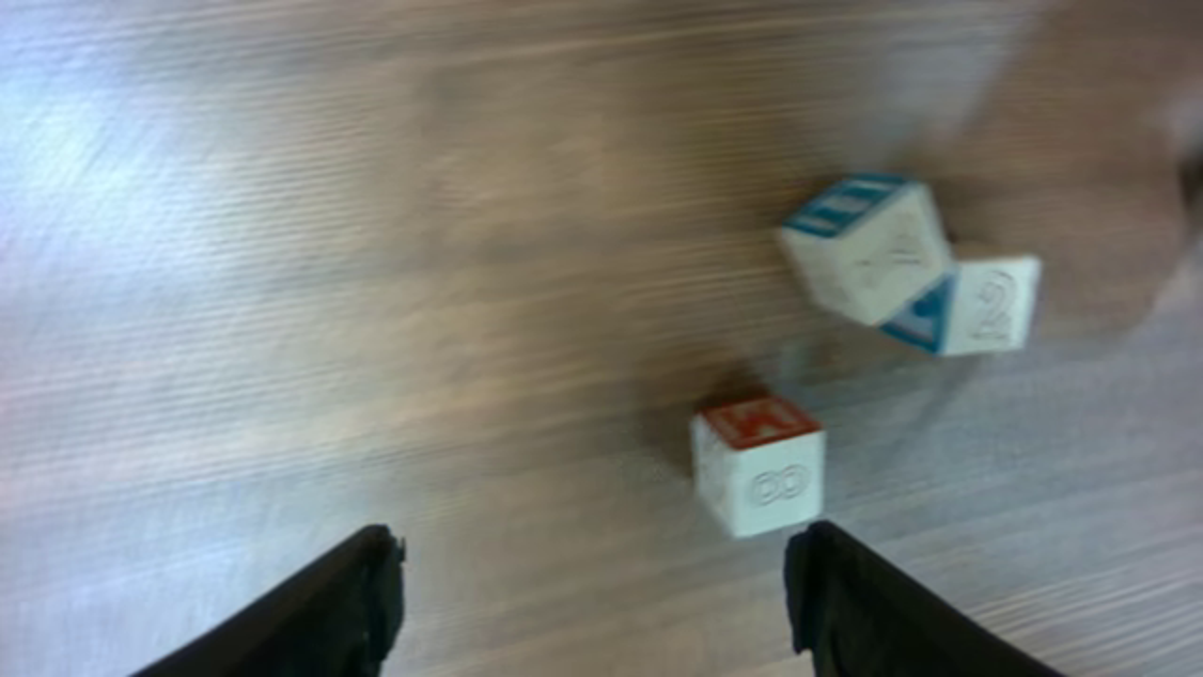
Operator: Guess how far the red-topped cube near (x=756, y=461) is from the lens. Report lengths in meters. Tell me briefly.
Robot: The red-topped cube near (x=756, y=461) lies at roughly 0.179 m from the camera.
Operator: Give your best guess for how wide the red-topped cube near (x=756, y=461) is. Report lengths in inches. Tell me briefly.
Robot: To fit around the red-topped cube near (x=756, y=461), the fingers should spread 1.7 in.
